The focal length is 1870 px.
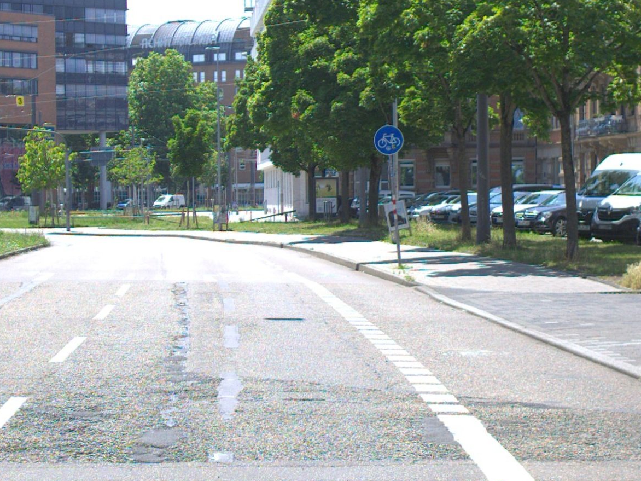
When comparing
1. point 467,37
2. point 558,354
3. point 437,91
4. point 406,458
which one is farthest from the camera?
point 437,91

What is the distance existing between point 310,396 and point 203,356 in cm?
328

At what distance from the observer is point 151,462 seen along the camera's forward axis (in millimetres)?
10837

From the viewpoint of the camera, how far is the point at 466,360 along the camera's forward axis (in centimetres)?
1748

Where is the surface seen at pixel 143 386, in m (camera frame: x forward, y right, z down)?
(14.69, -1.39, 1.13)

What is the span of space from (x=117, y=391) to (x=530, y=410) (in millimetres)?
3142

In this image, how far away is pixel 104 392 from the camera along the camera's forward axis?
562 inches

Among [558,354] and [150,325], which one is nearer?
[558,354]

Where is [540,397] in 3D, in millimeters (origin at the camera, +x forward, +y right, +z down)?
(14452, 1682, 1193)

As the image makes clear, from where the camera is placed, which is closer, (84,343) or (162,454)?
(162,454)

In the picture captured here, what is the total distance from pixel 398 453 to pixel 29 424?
2.69 m

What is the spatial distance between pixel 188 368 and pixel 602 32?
28.7m

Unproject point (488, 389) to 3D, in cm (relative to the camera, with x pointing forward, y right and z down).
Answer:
(1488, 132, 117)

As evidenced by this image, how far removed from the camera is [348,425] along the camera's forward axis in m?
12.5

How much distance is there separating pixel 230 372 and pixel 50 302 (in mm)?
9829

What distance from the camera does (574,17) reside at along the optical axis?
36.1 meters

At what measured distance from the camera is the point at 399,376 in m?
15.9

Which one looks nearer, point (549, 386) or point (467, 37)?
point (549, 386)

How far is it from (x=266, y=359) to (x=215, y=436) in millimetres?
5222

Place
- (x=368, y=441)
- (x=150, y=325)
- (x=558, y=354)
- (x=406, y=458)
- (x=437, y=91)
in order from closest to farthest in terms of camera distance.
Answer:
(x=406, y=458)
(x=368, y=441)
(x=558, y=354)
(x=150, y=325)
(x=437, y=91)

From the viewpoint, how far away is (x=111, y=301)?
2530cm

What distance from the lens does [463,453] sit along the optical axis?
11.3 metres

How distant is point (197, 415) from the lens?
42.6ft
